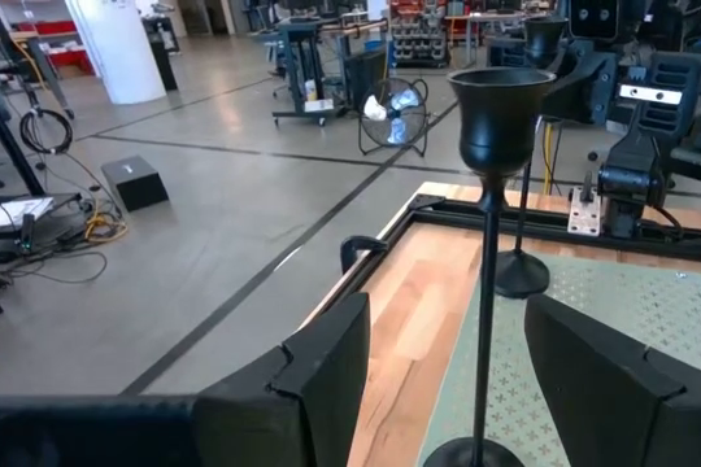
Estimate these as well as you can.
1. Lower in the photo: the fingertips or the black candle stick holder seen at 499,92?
the fingertips
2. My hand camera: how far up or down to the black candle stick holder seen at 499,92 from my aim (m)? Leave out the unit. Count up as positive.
+0.053
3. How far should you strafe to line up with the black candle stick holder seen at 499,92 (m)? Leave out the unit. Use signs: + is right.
+0.019
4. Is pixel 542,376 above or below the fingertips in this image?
below
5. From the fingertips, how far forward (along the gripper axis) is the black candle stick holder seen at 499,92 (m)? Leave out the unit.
0.054
